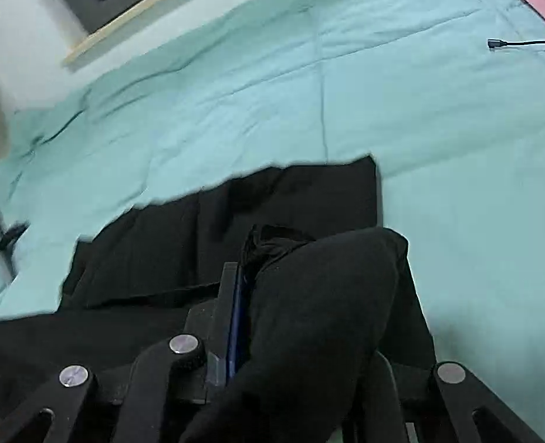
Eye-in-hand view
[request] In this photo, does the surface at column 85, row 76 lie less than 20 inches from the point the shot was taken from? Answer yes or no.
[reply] no
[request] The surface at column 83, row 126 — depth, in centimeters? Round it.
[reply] 101 centimeters.
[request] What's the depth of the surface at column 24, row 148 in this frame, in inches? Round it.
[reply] About 41 inches.
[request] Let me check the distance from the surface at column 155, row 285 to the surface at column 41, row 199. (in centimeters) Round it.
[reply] Roughly 73 centimeters.
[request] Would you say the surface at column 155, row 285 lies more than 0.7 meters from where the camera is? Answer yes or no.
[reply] no
